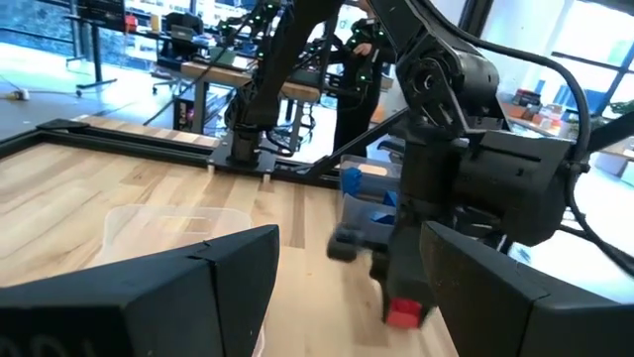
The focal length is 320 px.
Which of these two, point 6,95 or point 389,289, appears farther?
point 6,95

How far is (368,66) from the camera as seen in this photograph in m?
1.980

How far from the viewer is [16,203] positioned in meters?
0.419

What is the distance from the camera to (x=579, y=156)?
0.216m

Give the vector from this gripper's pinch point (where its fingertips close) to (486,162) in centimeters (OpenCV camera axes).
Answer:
(11.3, -3.3, 12.6)

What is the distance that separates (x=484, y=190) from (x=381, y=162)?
418mm

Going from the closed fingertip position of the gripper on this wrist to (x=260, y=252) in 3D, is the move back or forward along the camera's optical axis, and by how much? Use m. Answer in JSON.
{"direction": "back", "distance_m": 0.025}

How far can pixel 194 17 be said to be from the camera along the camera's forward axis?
3296 mm

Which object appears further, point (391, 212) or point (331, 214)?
point (331, 214)

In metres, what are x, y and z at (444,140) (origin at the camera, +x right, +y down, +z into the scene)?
(0.099, -0.033, 0.256)

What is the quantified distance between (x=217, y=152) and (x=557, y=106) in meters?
3.778

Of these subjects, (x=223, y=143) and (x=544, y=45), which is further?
(x=544, y=45)

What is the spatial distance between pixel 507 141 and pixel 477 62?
7.1cm

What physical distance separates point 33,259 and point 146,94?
3996mm

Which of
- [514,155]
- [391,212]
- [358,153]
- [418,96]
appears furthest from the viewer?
[358,153]

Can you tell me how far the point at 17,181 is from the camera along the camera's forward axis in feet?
1.516

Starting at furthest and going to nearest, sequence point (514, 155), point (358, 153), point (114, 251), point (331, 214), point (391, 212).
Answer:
point (358, 153), point (331, 214), point (391, 212), point (114, 251), point (514, 155)

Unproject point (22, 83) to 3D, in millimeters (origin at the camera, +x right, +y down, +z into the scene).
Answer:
(-2970, -974, 3167)

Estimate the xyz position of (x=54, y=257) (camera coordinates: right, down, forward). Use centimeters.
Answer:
(-29.3, 8.4, 35.1)

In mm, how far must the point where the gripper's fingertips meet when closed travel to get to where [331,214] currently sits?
460

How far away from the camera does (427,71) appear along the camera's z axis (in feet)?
0.823

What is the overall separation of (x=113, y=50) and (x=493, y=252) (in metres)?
4.735

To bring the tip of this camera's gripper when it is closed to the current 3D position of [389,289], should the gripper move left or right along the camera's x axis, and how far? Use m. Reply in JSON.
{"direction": "right", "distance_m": 0.047}

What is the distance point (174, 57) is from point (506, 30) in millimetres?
3659

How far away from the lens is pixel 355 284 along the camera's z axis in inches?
16.33

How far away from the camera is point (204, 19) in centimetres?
351.7

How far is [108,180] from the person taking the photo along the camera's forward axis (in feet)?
1.694
